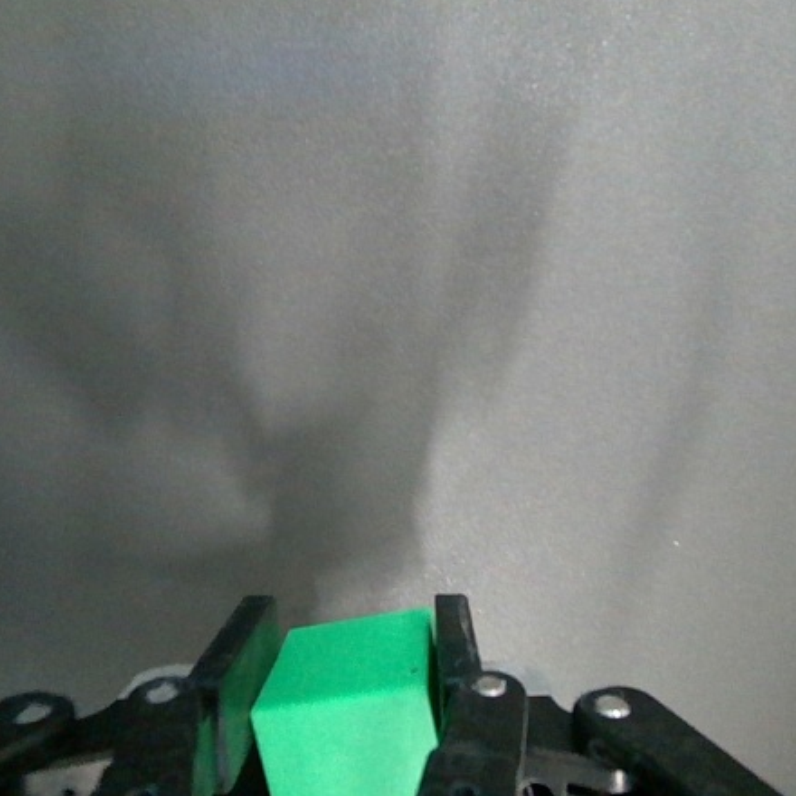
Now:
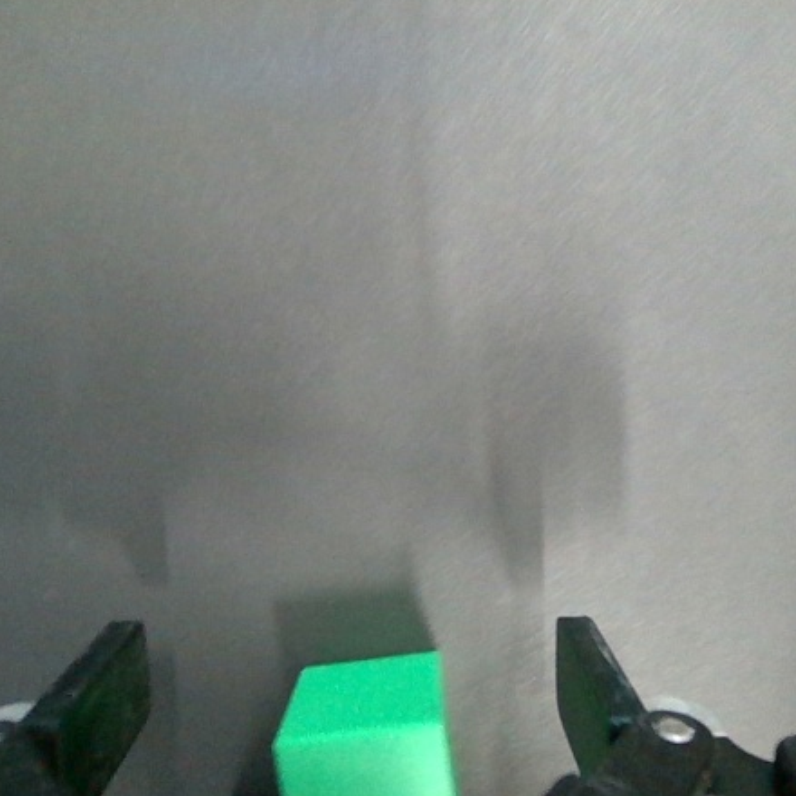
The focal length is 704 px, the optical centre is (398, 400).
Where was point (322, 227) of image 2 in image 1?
[231, 102]
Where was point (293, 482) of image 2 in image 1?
[165, 345]
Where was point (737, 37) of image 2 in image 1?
[655, 10]
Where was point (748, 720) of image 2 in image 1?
[526, 612]
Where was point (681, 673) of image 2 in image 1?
[480, 567]
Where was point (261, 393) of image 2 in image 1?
[145, 255]
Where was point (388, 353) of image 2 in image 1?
[274, 241]
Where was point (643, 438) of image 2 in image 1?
[490, 364]
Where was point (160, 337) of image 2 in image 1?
[49, 178]
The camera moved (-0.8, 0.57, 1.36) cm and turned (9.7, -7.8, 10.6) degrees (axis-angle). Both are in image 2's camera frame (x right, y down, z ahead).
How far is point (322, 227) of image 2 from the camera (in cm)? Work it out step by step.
Match in image 1: (231, 102)
Lens distortion: small
Corrected for the turn = (231, 102) rotated by (-9.7, 7.8, -10.6) degrees = (298, 263)
Parallax in y = 263 - 227 = 36 px
Pixels from centre = 263 - 400 = -137 px
Depth = (focal length * move down - pixels from centre * move ahead) / parallax = (704 * 0.57 - (-137) * 1.36) / 36 = (401.28 - (-186.32)) / 36 = 587.6 / 36 = 16.3 cm
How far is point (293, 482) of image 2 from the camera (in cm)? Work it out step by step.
Match in image 1: (165, 345)
Lens distortion: small
Corrected for the turn = (165, 345) rotated by (-9.7, 7.8, -10.6) degrees = (271, 498)
Parallax in x = 271 - 293 = -22 px
Pixels from centre = 271 - 398 = -127 px
Depth = (focal length * move right - pixels from centre * move ahead) / parallax = (704 * (-0.8) - (-127) * 1.36) / (-22) = (-563.2 - (-172.72)) / (-22) = -390.48 / (-22) = 17.7 cm
